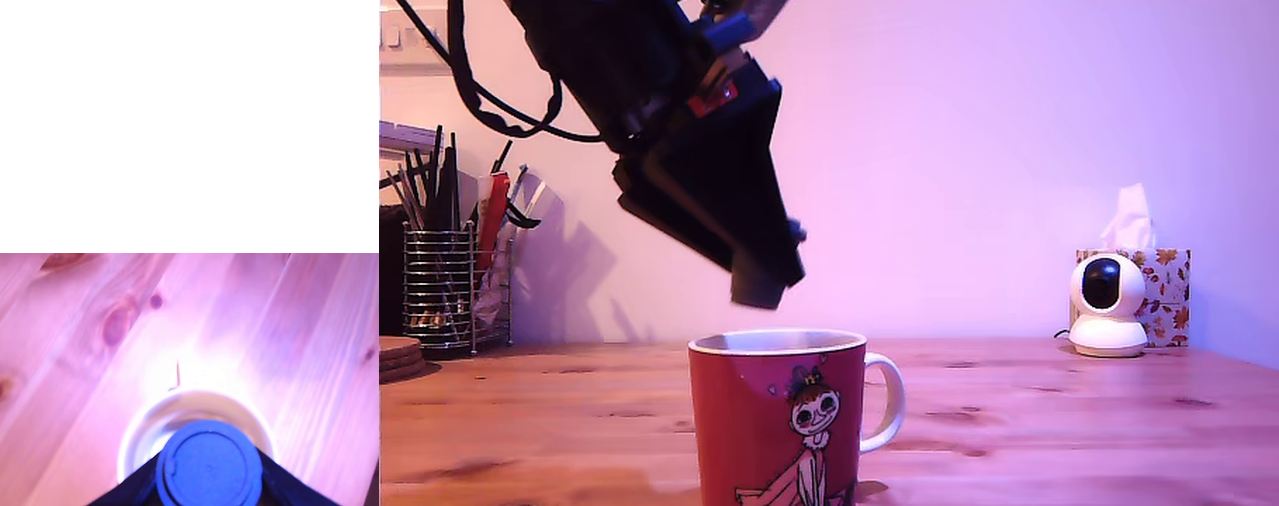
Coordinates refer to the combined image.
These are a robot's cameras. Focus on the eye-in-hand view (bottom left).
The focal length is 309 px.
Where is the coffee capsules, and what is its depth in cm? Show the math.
Position in the image: (209, 474)
Opposite edges: (155, 473), (261, 478)
Apparent size = √((261 - 155)² + (478 - 473)²) = 106 px
Physical size ≈ 3.5 cm
Distance from the camera = focal length · physical size / apparent size = 309 · 3.5 / 106 = 10.2 cm
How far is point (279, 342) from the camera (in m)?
0.264
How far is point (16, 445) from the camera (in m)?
0.227
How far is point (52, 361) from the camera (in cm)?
24.4
